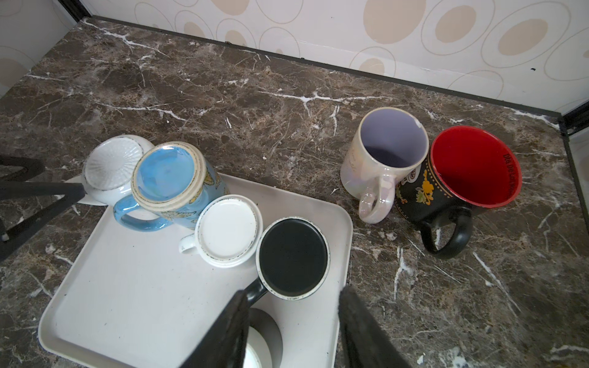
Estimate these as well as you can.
Need depth of the cream tray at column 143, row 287 from the camera. Give it in meters. -> 0.292 m
Is the separation between the black flowered mug at column 462, row 172 and the tool tip below 0.71 m? Return a boolean. -> true
Which way is the cream tray from the fingertips, left or right, and how far? Give it in meters. -> left 0.212 m
What is the projected distance from the fingertips to the matte black mug at column 293, row 256 along the approach direction? Give it in meters. -> 0.100 m
Verify: TCP axis passes within 0.038 m of the matte black mug at column 293, row 256. Return a boolean. -> false
